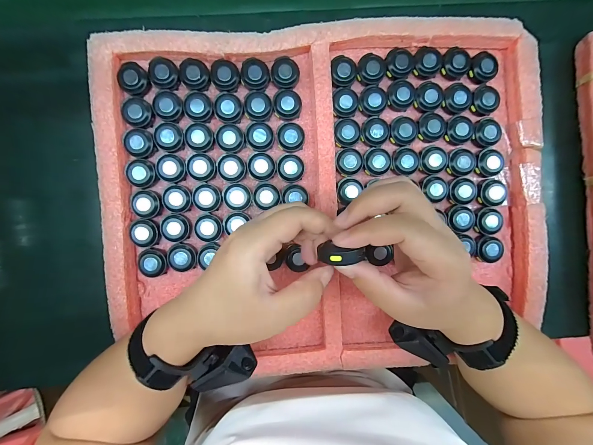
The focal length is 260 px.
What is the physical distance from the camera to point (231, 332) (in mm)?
168

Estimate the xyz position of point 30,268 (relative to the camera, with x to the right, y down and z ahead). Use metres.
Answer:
(-0.358, 0.063, 0.356)

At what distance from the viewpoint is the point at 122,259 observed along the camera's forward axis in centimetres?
27.0

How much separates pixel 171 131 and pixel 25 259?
28.6 centimetres

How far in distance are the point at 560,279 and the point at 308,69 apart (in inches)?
16.07

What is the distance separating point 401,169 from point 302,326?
0.203 meters

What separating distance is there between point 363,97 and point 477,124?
5.02 inches

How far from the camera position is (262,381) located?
344 mm

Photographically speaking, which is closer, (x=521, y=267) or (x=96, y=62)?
(x=96, y=62)

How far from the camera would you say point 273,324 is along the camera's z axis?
167mm

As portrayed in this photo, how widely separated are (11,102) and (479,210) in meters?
0.615

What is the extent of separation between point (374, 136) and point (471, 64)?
12.9 cm

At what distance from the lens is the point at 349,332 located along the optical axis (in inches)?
11.82

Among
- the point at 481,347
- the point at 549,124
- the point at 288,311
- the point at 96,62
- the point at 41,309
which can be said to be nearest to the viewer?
the point at 288,311

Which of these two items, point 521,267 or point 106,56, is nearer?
point 106,56

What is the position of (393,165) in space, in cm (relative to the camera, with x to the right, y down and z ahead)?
(10.4, -6.1, 28.4)

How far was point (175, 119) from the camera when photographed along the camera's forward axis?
27.3 centimetres

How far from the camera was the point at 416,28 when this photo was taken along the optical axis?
0.269m

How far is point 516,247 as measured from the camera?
0.968 ft

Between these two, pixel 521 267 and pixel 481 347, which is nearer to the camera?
pixel 481 347

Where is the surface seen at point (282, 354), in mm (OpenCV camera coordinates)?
(-16, 143, 285)

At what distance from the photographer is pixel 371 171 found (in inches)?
11.07

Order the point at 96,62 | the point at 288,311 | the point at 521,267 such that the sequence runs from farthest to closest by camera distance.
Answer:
the point at 521,267 → the point at 96,62 → the point at 288,311
